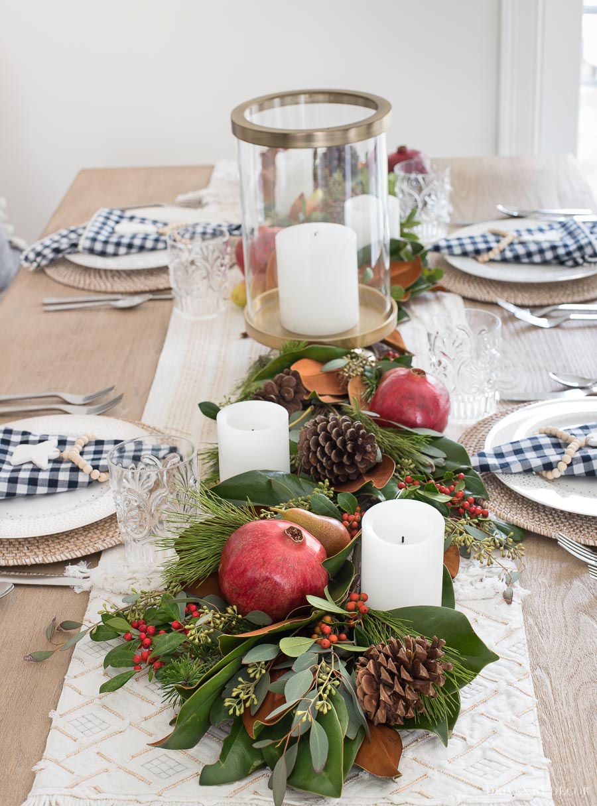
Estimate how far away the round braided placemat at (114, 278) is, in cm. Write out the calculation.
Opposite edges: (44, 273), (170, 282)
Physical size ≈ 22.2 cm
Size in the image = √((170 − 44)² + (282 − 273)²) = 126 px
Focal length ≈ 830 px
Depth = focal length × physical size / size in the image = 830 × 22.2 / 126 = 146.2 cm
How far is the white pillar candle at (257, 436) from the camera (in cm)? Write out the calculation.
Opposite edges: (252, 400), (252, 471)
Physical size ≈ 6.8 cm
Size in the image = 471 − 400 = 71 px
Depth = focal length × physical size / size in the image = 830 × 6.8 / 71 = 79.5 cm
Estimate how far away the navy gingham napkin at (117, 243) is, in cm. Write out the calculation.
Opposite edges: (22, 256), (239, 224)
Physical size ≈ 39.9 cm
Size in the image = √((239 − 22)² + (256 − 224)²) = 219 px
Depth = focal length × physical size / size in the image = 830 × 39.9 / 219 = 151.2 cm
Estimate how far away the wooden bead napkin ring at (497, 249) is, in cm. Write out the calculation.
Opposite edges: (477, 261), (509, 231)
Physical size ≈ 7.3 cm
Size in the image = √((509 − 477)² + (261 − 231)²) = 44 px
Depth = focal length × physical size / size in the image = 830 × 7.3 / 44 = 137.7 cm
